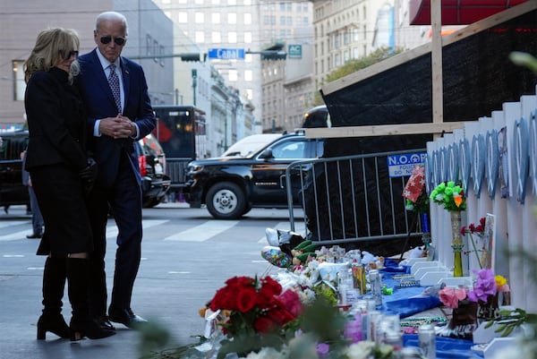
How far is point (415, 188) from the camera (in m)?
7.441
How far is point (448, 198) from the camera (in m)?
5.902
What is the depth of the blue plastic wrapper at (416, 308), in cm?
530.5
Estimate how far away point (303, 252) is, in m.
7.908
